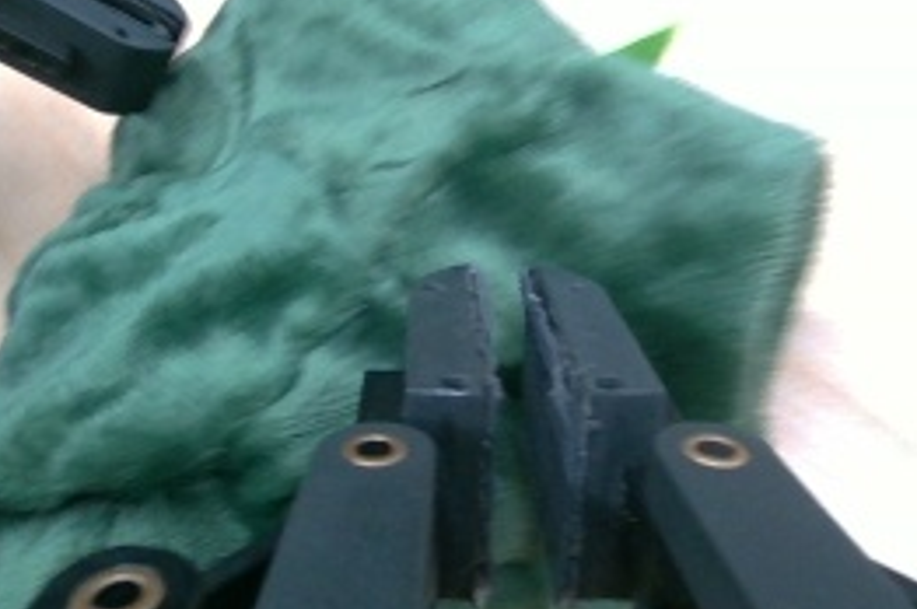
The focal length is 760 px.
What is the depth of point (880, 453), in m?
0.14
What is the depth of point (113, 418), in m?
0.11
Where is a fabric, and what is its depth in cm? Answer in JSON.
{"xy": [390, 131], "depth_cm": 13.0}
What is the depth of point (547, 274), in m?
0.10
